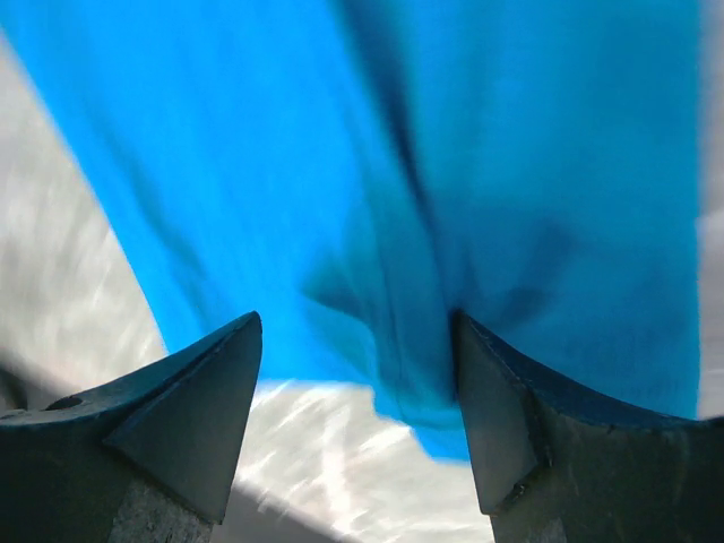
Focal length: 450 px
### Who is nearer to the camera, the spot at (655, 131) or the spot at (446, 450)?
the spot at (655, 131)

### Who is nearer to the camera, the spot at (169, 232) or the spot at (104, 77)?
the spot at (104, 77)

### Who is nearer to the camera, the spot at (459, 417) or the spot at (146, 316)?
the spot at (459, 417)

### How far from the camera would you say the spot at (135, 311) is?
22.2 centimetres

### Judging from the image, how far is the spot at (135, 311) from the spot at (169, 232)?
6.4 centimetres

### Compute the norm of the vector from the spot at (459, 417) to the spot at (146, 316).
15.8 centimetres

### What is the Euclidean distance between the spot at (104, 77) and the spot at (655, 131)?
17.3 centimetres

